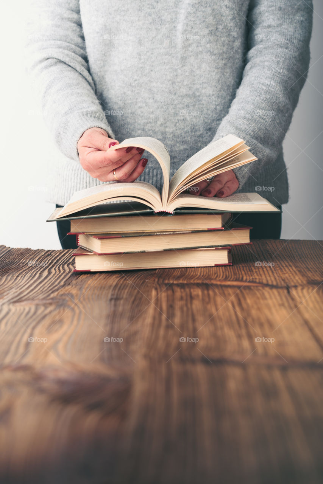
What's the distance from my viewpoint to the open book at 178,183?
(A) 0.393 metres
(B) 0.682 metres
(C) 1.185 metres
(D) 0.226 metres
B
